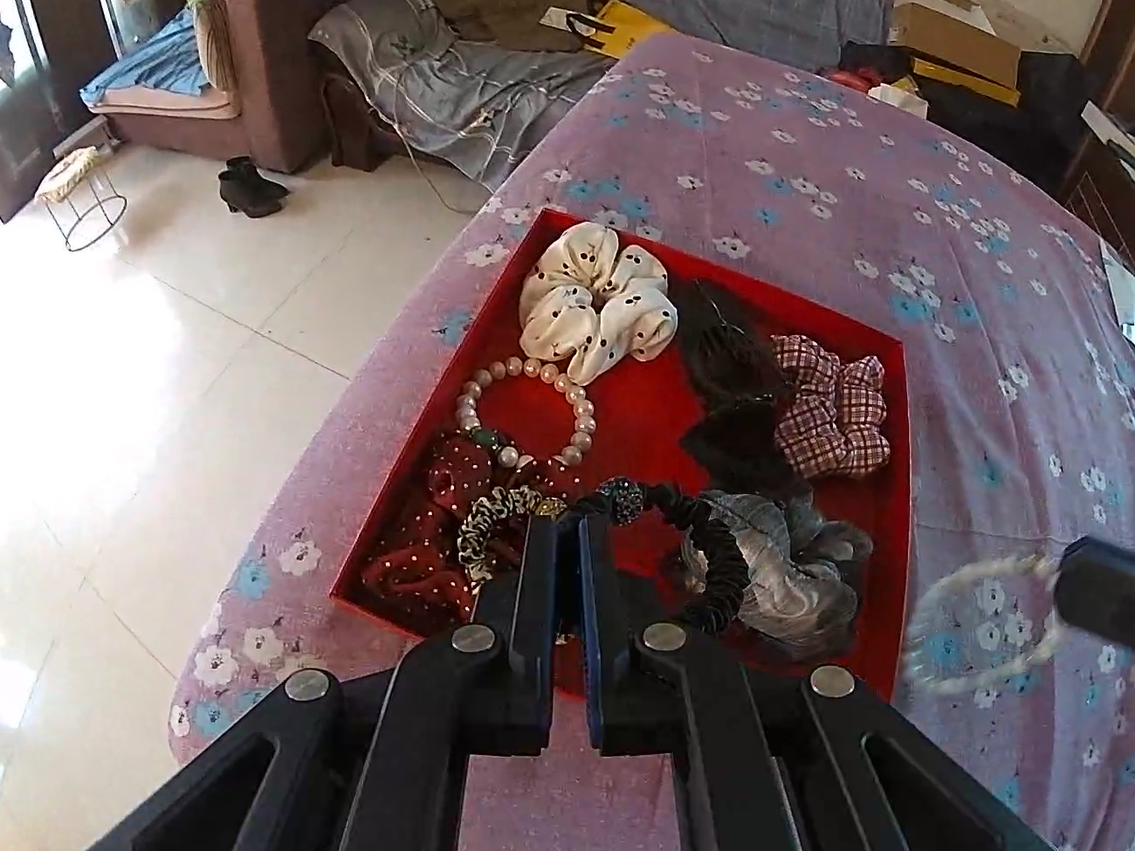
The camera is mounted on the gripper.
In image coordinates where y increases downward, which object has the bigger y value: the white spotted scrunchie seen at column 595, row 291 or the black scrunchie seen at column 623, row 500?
The black scrunchie
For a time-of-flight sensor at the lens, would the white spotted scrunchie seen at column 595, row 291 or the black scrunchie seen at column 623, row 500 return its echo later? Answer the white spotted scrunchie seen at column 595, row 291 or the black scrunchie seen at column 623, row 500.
The white spotted scrunchie
